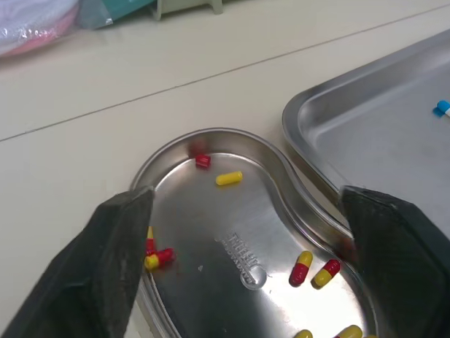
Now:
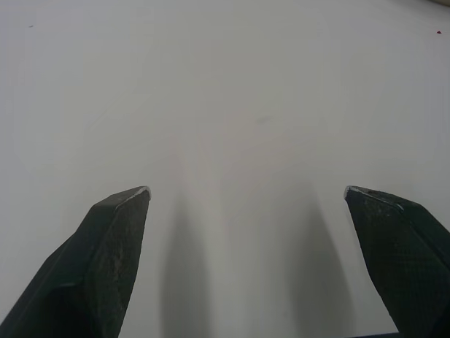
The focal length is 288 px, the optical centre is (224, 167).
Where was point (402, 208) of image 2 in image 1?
on the gripper
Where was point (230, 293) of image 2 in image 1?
out of view
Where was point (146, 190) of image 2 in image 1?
on the gripper
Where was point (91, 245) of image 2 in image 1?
on the gripper
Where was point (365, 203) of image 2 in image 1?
on the gripper
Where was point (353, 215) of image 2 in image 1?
on the gripper
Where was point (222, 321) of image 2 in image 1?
out of view
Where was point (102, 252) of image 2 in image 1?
on the gripper
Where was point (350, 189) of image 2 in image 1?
on the gripper
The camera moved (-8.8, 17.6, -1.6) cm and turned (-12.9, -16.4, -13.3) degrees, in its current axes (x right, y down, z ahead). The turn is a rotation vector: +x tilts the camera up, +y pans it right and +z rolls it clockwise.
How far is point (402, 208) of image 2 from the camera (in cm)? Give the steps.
In image 1: it moves with the camera, so can't triangulate
Depth: about 7.2 cm
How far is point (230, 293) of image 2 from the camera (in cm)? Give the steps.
In image 1: out of view, so can't triangulate
Depth: about 11.5 cm
